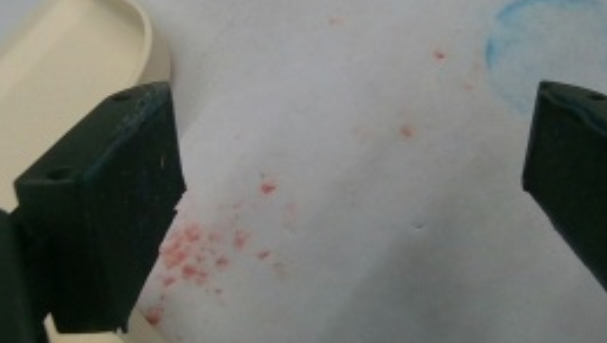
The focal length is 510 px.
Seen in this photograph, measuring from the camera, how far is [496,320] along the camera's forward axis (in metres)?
0.124

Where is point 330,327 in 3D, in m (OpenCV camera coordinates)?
(0.007, 0.041, 0.135)

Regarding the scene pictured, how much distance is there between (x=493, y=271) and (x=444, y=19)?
0.085 meters

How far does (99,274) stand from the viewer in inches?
3.13

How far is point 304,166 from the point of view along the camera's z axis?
6.22 inches

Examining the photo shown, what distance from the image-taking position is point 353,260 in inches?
5.55

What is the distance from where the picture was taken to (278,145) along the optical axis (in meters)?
0.164

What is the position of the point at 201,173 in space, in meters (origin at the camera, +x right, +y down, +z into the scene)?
(-0.033, 0.001, 0.169)

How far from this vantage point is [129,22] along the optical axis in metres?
0.200

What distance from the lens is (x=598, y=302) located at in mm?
118

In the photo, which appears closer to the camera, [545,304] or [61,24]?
[545,304]

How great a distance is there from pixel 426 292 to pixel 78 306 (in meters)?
0.084

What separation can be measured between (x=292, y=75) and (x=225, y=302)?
0.254 feet

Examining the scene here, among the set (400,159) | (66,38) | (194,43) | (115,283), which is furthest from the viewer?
(66,38)

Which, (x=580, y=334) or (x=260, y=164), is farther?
(x=260, y=164)

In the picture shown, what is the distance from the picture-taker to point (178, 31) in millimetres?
201

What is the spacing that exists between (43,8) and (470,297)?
217mm

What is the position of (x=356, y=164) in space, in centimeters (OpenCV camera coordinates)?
(1.6, -0.2, 15.3)

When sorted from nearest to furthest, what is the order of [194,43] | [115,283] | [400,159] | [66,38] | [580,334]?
[115,283]
[580,334]
[400,159]
[194,43]
[66,38]

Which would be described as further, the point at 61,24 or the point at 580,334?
the point at 61,24

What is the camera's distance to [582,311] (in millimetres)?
119
